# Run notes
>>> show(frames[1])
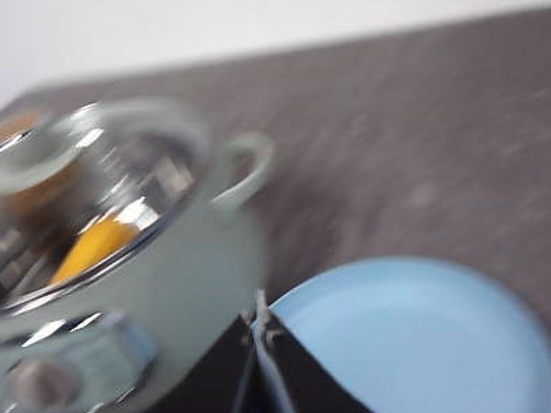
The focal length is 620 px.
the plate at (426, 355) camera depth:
40 centimeters
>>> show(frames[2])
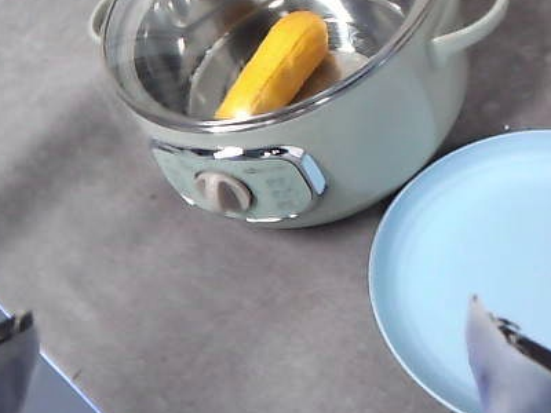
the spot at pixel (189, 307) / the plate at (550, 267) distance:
25 centimeters
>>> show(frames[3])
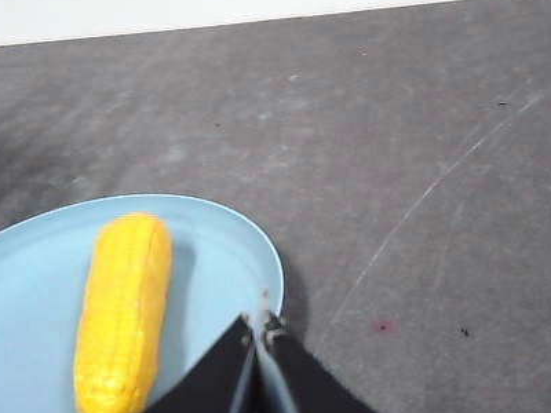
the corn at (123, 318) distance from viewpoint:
27 centimeters
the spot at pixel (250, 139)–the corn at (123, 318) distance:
25 centimeters
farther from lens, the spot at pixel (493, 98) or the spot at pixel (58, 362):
the spot at pixel (493, 98)
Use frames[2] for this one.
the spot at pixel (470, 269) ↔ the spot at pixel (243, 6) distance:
27 centimeters
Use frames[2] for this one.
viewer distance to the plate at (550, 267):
39 centimeters
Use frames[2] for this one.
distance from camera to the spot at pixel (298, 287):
45 centimeters
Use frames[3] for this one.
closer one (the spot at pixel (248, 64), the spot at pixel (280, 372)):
the spot at pixel (280, 372)
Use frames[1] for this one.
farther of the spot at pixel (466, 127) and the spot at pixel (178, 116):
the spot at pixel (466, 127)
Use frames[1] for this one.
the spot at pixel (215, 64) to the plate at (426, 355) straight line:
63 centimeters
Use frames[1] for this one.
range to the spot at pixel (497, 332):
39 centimeters
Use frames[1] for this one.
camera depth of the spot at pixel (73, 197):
53 centimeters
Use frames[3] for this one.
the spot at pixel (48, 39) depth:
80 centimeters
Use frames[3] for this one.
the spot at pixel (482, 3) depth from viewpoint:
71 centimeters
